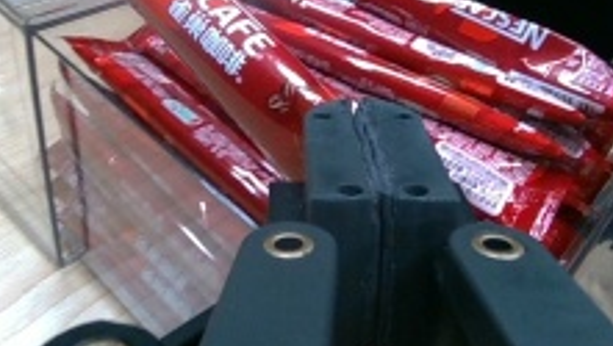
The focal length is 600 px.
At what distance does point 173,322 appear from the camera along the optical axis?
0.20 meters

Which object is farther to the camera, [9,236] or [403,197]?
[9,236]

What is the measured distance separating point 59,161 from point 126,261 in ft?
0.13

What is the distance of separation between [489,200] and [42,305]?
0.535 feet

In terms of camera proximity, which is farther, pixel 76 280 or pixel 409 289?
pixel 76 280

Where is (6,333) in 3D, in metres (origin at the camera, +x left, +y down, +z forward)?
(0.105, 0.056, 0.214)

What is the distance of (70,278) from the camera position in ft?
0.77

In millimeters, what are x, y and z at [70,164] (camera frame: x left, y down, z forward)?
(79, -3, 200)

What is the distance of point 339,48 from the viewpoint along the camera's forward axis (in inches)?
7.69

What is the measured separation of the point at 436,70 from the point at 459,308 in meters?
0.13

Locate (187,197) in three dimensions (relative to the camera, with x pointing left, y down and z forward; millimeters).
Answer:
(32, 6, 163)

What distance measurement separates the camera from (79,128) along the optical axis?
189mm

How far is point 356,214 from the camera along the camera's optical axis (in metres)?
0.08

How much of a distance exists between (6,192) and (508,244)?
0.22 m

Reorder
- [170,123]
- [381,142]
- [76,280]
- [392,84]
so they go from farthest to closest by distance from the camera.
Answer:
1. [76,280]
2. [392,84]
3. [170,123]
4. [381,142]

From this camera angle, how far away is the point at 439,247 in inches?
3.11

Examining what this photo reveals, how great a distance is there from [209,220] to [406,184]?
0.285 ft

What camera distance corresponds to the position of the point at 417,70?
196 mm

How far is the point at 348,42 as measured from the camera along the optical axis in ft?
0.67

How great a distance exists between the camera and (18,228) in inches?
9.67

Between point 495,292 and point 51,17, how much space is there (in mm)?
147

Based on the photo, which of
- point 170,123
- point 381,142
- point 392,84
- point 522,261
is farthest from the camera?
point 392,84

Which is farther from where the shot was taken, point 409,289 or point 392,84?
point 392,84
